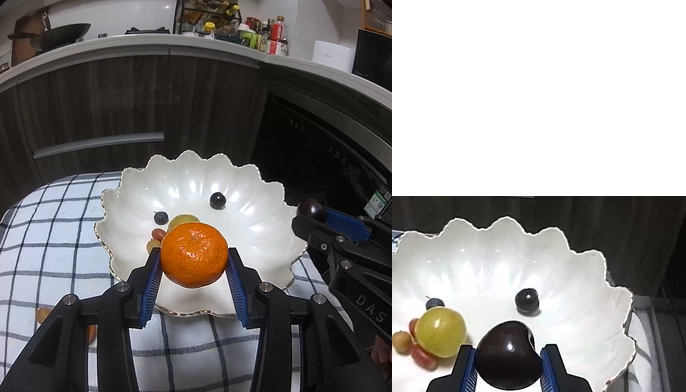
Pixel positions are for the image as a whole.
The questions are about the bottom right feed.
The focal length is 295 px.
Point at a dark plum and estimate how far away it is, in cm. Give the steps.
Location: (507, 361)
Edge pixels: (495, 325), (518, 390)
Apparent size = sqrt((518 - 495)**2 + (390 - 325)**2) = 69 px
Actual size ~ 2.7 cm
Depth = focal length * actual size / apparent size = 295 * 2.7 / 69 = 11.5 cm
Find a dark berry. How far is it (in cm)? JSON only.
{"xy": [527, 301], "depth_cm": 31.0}
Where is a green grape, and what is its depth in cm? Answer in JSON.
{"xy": [440, 330], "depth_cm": 25.2}
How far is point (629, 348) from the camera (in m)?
0.208
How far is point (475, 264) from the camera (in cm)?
36.0
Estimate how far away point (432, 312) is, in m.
0.262
